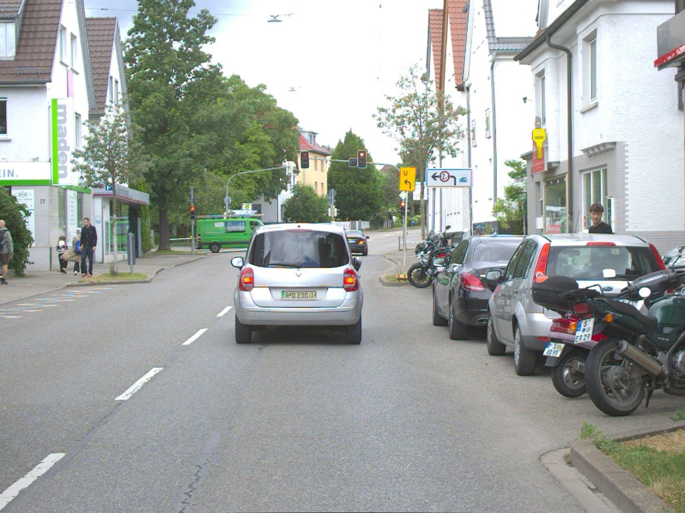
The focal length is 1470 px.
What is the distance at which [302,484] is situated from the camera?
8734mm

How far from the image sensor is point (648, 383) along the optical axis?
11.6m

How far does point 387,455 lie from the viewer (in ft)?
32.3

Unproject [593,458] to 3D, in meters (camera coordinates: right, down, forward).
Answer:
(1.59, 1.27, 9.29)

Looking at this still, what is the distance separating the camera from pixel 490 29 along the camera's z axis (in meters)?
56.0

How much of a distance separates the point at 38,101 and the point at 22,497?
4524cm

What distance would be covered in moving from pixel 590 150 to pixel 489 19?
21.7 m

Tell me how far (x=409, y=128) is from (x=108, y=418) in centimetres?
2963

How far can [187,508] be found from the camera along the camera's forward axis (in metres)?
7.94

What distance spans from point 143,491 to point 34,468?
1.17 m

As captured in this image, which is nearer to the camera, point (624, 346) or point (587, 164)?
point (624, 346)

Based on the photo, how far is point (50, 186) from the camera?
5214 centimetres

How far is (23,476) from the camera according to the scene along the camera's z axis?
9.08m

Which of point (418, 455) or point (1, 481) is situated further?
point (418, 455)

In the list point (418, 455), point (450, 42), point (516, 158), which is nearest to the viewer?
point (418, 455)

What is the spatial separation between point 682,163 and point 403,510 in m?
23.9

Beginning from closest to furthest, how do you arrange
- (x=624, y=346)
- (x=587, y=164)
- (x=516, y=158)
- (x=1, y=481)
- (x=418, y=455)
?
(x=1, y=481) < (x=418, y=455) < (x=624, y=346) < (x=587, y=164) < (x=516, y=158)

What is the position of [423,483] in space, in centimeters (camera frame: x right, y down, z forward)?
(49, 136, 882)

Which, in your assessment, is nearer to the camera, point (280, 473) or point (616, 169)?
point (280, 473)

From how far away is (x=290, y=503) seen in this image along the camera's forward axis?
8.25 metres

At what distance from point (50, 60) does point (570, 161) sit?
22.3 metres

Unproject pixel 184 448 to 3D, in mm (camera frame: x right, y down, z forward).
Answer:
(-1100, 1326, 10195)

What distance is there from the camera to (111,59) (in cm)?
6776
